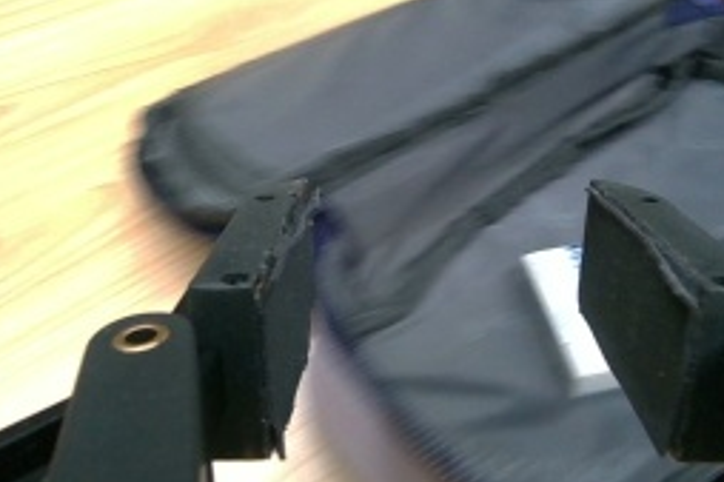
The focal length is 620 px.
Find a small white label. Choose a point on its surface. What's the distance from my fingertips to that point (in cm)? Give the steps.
Where the fingertips would meet: at (440, 235), depth ≈ 11.4 cm
Small white label: at (554, 263), depth ≈ 19.6 cm
Forward = object depth - fingertip depth = 19.6 - 11.4 = 8.2 cm
Right of the fingertips ≈ 4.3 cm
Down from the fingertips ≈ 1.4 cm
Distance = √(forward² + right² + down²) = √(8.2² + 4.3² + 1.4²) = 9.4 cm
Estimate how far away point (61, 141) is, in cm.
23.2
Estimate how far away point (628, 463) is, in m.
0.156
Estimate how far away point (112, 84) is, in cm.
25.4
